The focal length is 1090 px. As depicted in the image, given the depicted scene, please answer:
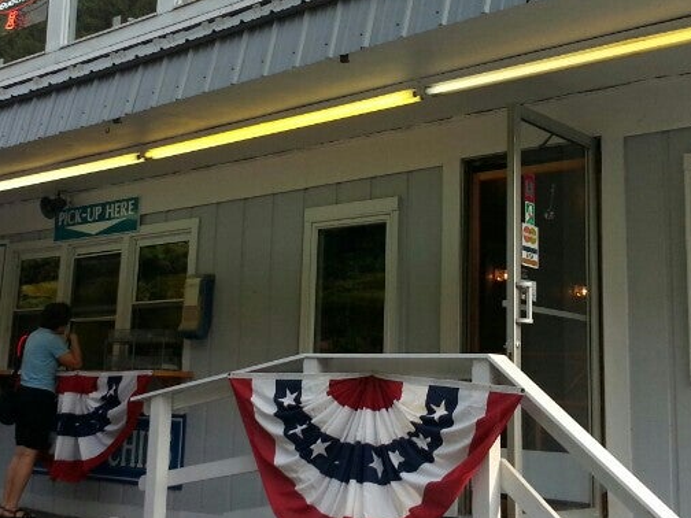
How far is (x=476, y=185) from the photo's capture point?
23.7 feet

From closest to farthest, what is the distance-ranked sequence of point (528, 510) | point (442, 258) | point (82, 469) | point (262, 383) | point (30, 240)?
point (528, 510)
point (262, 383)
point (442, 258)
point (82, 469)
point (30, 240)

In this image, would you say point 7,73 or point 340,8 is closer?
point 340,8

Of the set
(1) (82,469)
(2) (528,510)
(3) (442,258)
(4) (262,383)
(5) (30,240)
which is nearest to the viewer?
(2) (528,510)

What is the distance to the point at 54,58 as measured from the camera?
9.86 m

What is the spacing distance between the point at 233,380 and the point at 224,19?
225cm

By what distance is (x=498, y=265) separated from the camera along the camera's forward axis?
716 centimetres

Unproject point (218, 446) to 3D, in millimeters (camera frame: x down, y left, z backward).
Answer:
(1433, 976, -8429)

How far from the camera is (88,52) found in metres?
9.51

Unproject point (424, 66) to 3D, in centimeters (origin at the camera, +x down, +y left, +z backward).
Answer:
(-110, -45, -617)

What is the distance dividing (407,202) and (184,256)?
247cm

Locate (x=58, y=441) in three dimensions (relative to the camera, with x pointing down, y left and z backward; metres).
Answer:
(1.52, 2.39, -9.10)

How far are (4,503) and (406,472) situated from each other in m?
4.73

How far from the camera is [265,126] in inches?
301

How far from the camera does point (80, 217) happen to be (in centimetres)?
1001

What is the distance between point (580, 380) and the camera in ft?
20.7

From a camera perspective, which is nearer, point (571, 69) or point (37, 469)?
point (571, 69)

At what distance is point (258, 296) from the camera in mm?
8460

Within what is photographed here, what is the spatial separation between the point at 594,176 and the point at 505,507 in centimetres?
210

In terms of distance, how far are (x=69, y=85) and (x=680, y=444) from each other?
4649 millimetres

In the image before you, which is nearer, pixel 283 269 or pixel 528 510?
pixel 528 510

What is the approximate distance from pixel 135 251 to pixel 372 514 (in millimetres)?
4868

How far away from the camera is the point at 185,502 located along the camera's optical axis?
8.44 m
